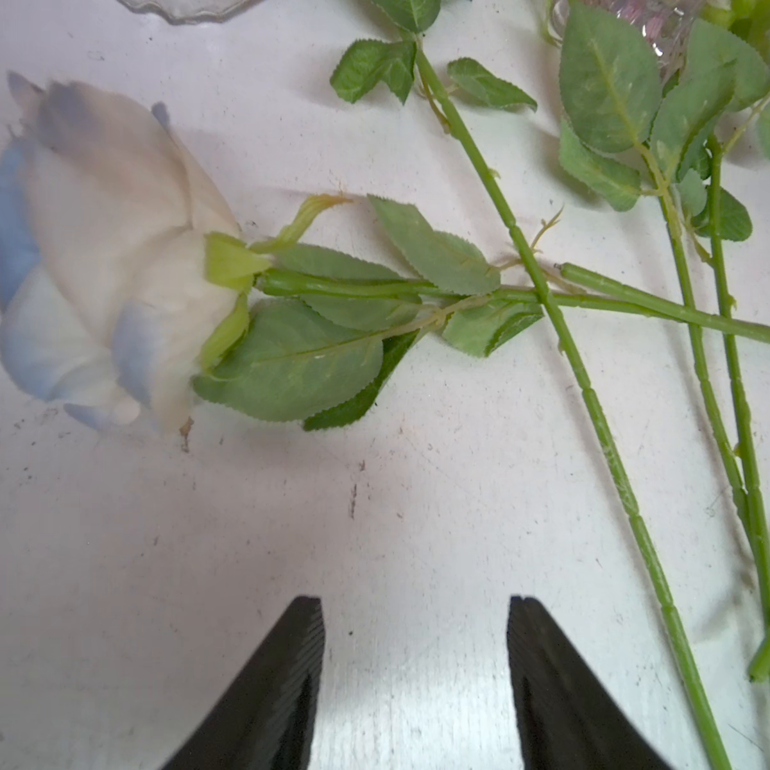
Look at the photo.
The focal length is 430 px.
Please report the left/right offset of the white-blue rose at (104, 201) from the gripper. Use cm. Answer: 6.0 left
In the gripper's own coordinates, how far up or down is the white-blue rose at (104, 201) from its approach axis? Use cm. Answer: 7.9 up
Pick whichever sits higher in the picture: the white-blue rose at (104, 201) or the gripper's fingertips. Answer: the white-blue rose at (104, 201)
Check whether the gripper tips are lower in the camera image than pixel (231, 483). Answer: yes
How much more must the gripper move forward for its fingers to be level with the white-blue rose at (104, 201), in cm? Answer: 2.7
